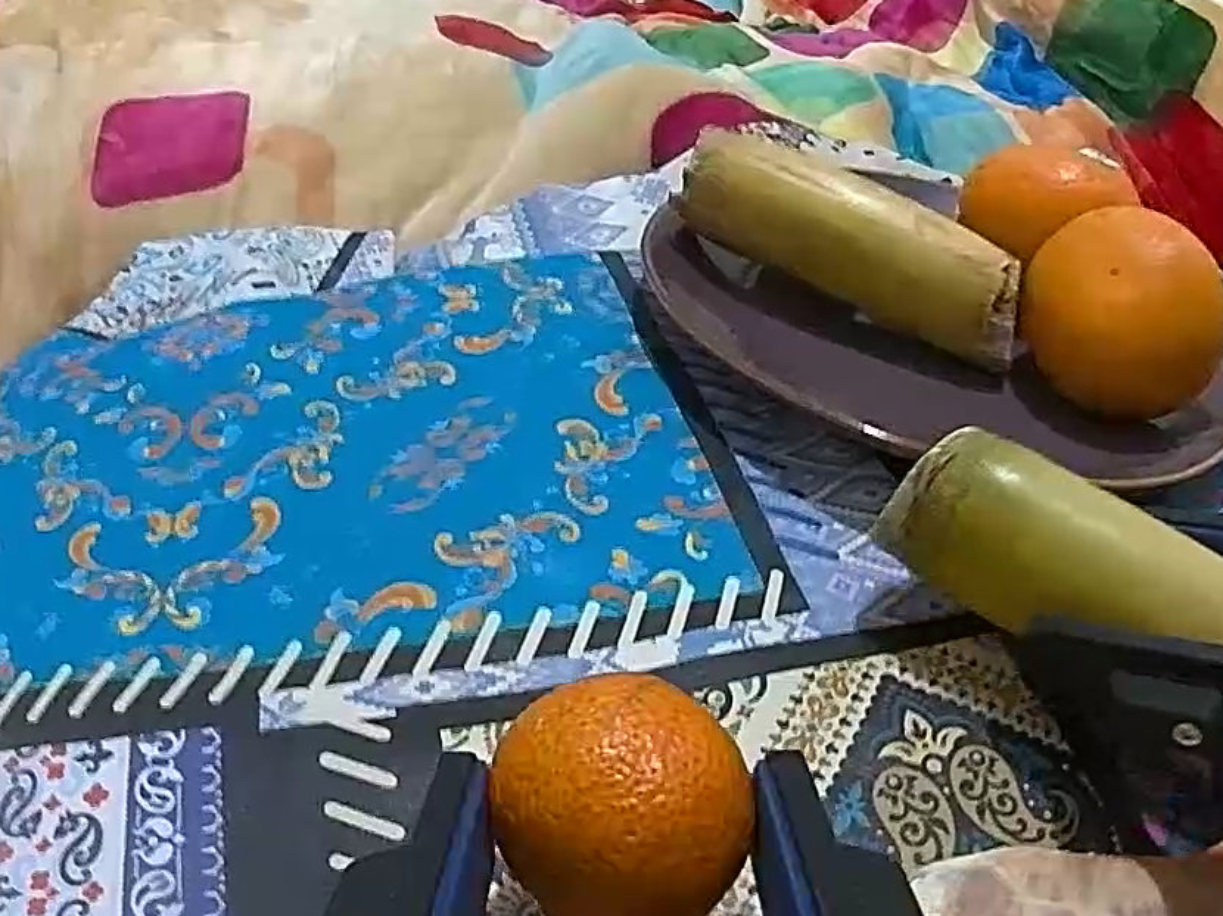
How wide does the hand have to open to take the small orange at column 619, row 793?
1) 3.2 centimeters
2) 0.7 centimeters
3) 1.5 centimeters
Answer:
1) 3.2 centimeters
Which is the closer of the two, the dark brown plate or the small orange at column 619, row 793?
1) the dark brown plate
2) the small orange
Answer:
2) the small orange
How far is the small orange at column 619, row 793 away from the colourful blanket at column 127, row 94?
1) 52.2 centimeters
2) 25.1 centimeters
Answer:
1) 52.2 centimeters
